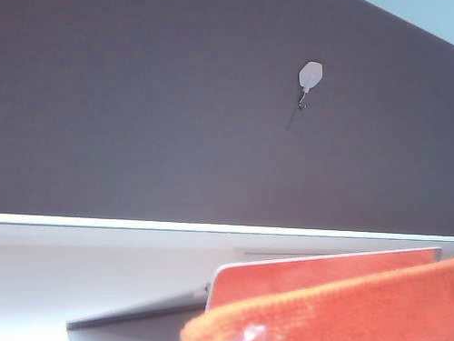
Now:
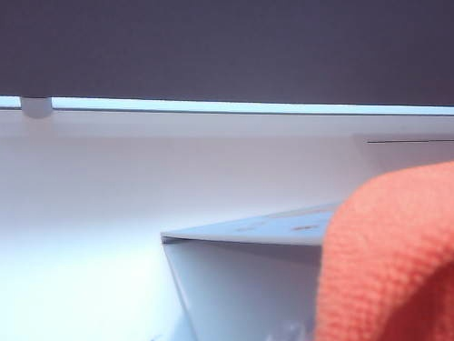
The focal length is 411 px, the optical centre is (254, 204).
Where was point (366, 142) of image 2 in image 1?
[243, 253]
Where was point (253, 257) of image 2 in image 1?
[143, 340]
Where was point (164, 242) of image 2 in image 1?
[68, 329]
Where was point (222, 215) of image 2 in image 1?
[120, 307]
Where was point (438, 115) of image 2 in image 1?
[301, 236]
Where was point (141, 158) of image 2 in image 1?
[55, 262]
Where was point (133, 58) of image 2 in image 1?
[59, 187]
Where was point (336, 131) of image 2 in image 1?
[220, 245]
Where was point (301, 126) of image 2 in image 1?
[193, 241]
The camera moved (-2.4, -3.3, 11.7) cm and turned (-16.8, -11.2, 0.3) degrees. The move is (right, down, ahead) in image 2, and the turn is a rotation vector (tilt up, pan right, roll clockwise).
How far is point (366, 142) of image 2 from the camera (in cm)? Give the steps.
Same point in image 1: (243, 253)
Lens distortion: small
Without the rotation = (243, 253) rotated by (16.8, 11.2, -0.3) degrees = (325, 131)
Disparity in x = 325 − 366 = -41 px
Pixels from centre = 325 − 254 = 71 px
Depth = (focal length × move right − pixels from centre × move ahead) / disparity = (411 × (-2.4) − 71 × 11.7) / (-41) = (-986.4 − 830.7) / (-41) = -1817.1 / (-41) = 44.3 cm
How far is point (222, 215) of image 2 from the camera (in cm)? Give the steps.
Same point in image 1: (120, 307)
Lens distortion: small
Without the rotation = (120, 307) rotated by (16.8, 11.2, -0.3) degrees = (208, 183)
Disparity in y = 183 − 215 = -32 px
Pixels from centre = 183 − 204 = -21 px
Depth = (focal length × move down − pixels from centre × move ahead) / disparity = (411 × (-3.3) − (-21) × 11.7) / (-32) = (-1356.3 − (-245.7)) / (-32) = -1110.6 / (-32) = 34.7 cm
